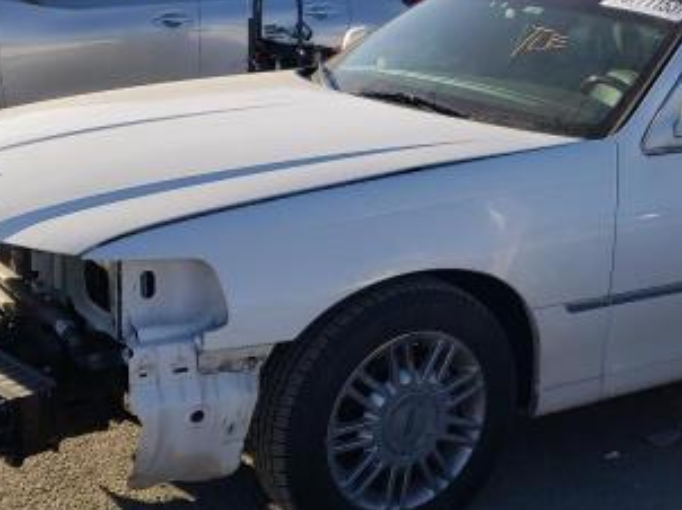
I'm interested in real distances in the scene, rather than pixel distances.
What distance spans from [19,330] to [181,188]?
0.61 meters

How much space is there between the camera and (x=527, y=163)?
3.37 metres

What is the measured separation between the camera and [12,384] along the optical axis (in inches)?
116

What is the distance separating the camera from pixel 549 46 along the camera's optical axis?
13.2 ft

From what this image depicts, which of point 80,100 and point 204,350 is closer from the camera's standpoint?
point 204,350

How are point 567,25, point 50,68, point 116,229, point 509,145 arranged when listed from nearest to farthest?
point 116,229 → point 509,145 → point 567,25 → point 50,68

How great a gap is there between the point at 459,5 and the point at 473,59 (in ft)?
1.57

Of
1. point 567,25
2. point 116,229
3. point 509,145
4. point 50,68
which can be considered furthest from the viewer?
point 50,68

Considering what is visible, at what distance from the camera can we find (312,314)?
2999 mm

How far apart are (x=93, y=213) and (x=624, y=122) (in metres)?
1.63

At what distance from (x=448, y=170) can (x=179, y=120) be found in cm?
101

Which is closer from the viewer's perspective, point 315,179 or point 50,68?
point 315,179

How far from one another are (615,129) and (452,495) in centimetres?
122

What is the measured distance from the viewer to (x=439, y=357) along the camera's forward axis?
3304mm

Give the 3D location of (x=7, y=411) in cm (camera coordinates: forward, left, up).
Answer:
(286, 78, -37)

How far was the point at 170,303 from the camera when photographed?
115 inches

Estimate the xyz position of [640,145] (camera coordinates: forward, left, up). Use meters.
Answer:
(3.55, -0.93, 0.34)

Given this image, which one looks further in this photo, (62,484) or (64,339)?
(62,484)

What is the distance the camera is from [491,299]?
3.46 meters

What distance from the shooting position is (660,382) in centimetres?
384

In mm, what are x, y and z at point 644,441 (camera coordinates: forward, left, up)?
(4173, -1106, -681)

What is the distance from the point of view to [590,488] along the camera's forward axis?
380 centimetres

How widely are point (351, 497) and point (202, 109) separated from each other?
1.45 metres
